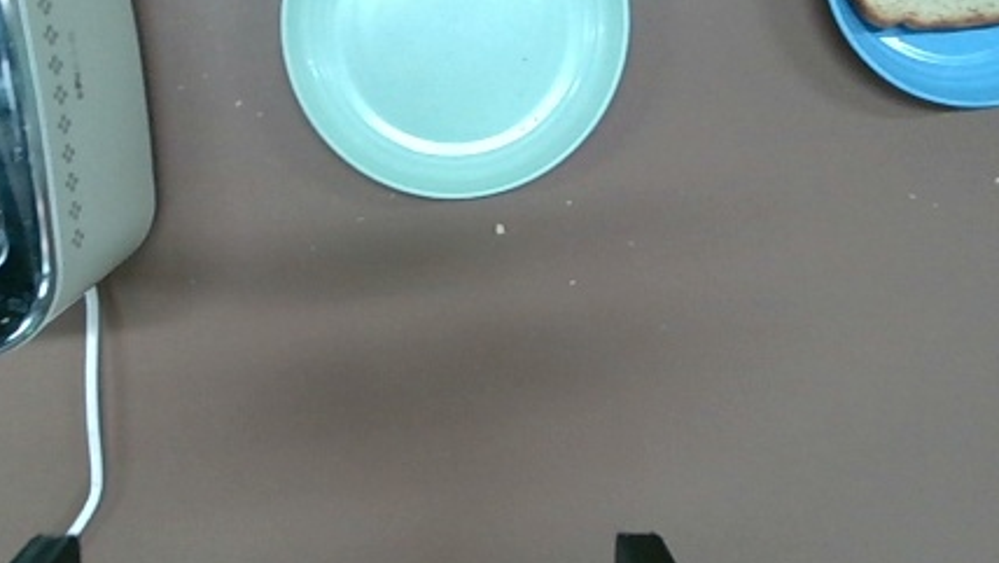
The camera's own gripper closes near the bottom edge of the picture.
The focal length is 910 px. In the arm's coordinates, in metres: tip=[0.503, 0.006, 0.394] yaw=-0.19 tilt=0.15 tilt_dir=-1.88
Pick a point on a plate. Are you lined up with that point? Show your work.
Plate: pixel (456, 1)
Going straight down, the gripper lands at: (402, 164)
Error right in the picture ≈ 0.034 m
Error up in the picture ≈ 0.095 m
Picture right, in the arm's axes = (cos(yaw), sin(yaw)) = (cos(-0.19), sin(-0.19)) = (0.982, -0.189)
Picture up, in the arm's axes = (-sin(yaw), cos(yaw)) = (0.189, 0.982)
Move = error right × picture right + error up × picture up = 0.034 × (0.982, -0.189) + 0.095 × (0.189, 0.982) = (0.051, 0.087) m
Target = tip + move = (0.503, 0.006) + (0.051, 0.087) = (0.554, 0.093) m
Distance to move = √(0.051² + 0.087²) = 0.101 m
Lined up (within 0.02 m)? 0.101 ≥ 0.02, so no
